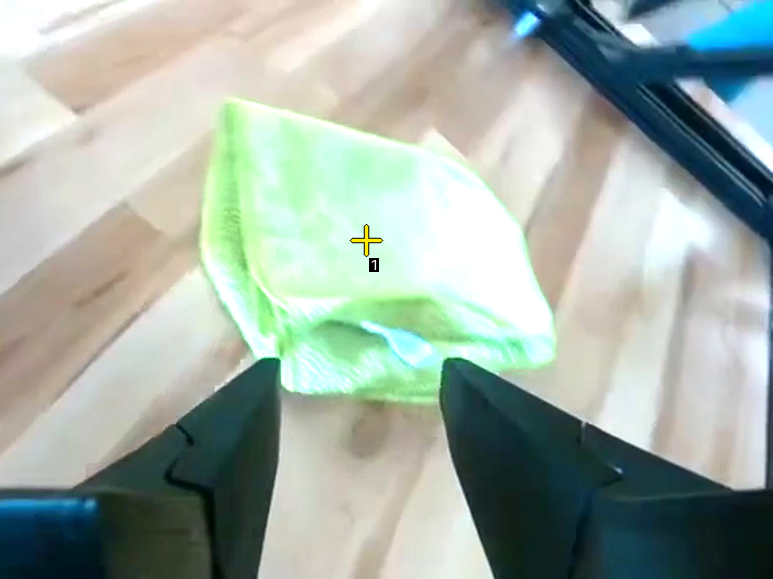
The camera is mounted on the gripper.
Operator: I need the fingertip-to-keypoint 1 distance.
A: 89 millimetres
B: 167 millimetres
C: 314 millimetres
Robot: B
